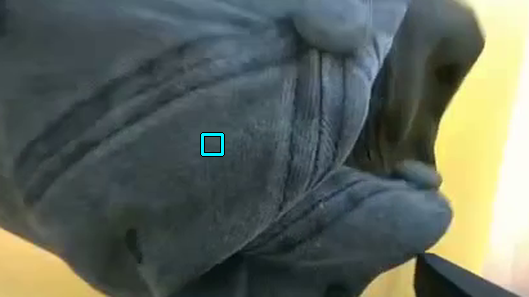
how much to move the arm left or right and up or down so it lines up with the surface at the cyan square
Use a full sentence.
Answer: To aim the arm at the surface at the cyan square, jog it 2.7 centimetres left and 3.8 centimetres up.
